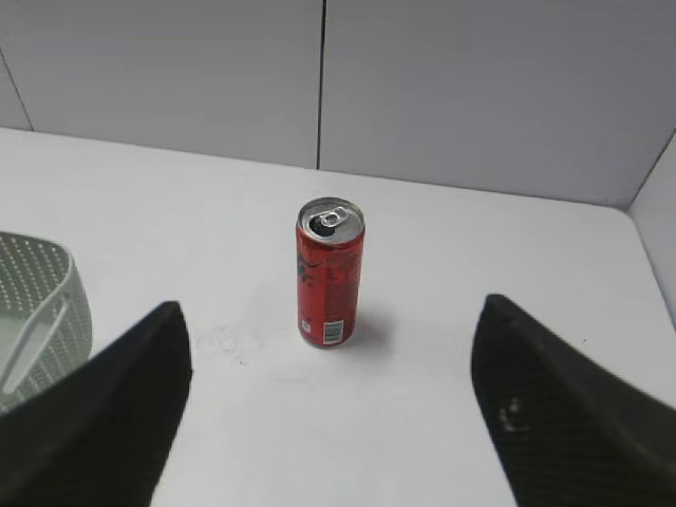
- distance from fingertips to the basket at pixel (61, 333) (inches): 11
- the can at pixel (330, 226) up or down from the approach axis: down
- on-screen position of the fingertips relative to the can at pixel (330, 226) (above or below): below
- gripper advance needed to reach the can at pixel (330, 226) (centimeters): 26
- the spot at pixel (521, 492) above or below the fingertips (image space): below
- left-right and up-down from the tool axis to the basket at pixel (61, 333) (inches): left 7; down 5
